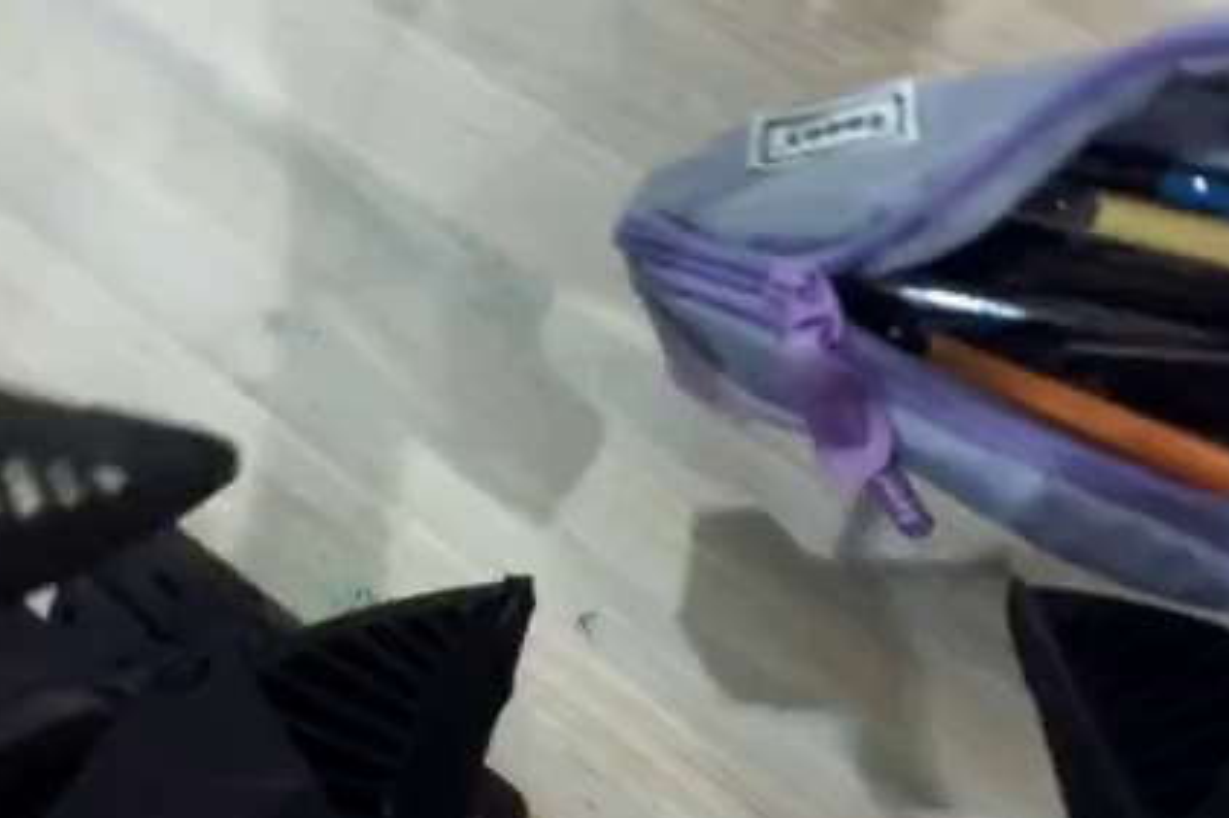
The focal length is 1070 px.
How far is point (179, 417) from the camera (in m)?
0.387
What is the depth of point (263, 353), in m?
0.372
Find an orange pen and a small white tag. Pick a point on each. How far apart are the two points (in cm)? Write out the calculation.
Orange pen: at (1201, 464), depth: about 22.9 cm
Small white tag: at (866, 117), depth: about 24.7 cm
Gap across the image: about 10.7 cm
Depth gap = 24.7 - 22.9 = 1.8 cm
Distance = sqrt(gap across the image^2 + depth gap^2) = sqrt(10.7^2 + 1.8^2) = 10.9 cm
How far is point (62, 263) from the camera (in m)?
0.395
